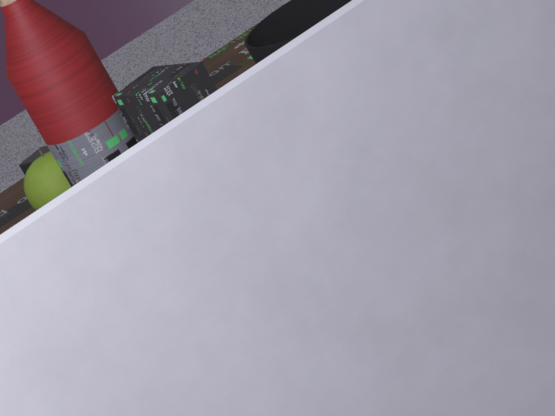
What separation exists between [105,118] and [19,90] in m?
0.087

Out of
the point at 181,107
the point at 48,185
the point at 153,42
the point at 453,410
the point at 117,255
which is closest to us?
the point at 117,255

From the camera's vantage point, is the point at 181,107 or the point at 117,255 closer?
the point at 117,255

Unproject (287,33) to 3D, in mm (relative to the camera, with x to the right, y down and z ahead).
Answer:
(11, -200, 2163)

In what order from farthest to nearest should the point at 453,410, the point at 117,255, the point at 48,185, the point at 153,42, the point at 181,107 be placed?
the point at 153,42
the point at 48,185
the point at 181,107
the point at 453,410
the point at 117,255

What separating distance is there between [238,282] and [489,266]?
22.7 cm

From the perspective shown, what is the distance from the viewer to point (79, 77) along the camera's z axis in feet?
5.989

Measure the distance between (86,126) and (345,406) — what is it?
46.3 centimetres

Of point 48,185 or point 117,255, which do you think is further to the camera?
point 48,185

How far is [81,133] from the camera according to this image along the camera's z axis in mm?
1837

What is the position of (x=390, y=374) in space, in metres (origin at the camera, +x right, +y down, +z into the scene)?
(0.092, 0.135, 1.534)

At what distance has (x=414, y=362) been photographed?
1542 millimetres

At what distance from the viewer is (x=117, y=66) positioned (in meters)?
6.533

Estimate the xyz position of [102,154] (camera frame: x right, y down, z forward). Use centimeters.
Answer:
(-17.0, -5.2, 184.6)

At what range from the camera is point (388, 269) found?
1.522 metres

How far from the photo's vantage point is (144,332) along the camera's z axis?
4.714 feet

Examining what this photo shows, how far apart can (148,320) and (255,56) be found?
682 millimetres

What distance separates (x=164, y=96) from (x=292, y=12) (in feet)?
1.402

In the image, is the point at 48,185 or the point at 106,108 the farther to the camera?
the point at 48,185

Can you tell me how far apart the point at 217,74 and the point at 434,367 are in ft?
3.076

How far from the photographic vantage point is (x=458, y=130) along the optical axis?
1.536 meters

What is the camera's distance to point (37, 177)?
2.143 m

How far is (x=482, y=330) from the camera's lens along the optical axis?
156.7 centimetres
